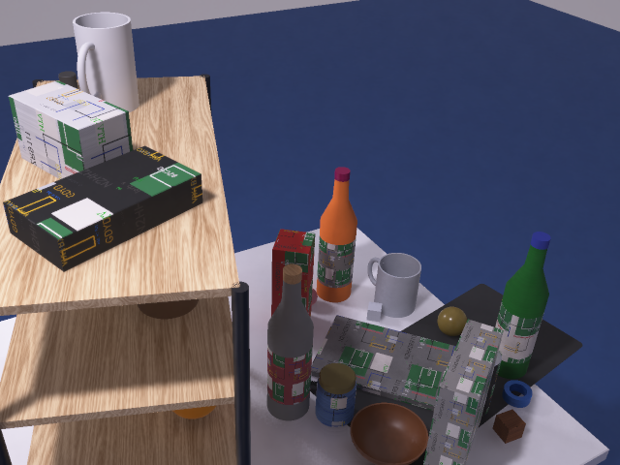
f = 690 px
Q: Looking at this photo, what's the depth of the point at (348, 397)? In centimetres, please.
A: 116 cm.
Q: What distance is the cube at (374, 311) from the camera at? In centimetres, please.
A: 143 cm.
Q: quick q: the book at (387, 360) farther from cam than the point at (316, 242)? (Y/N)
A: N.
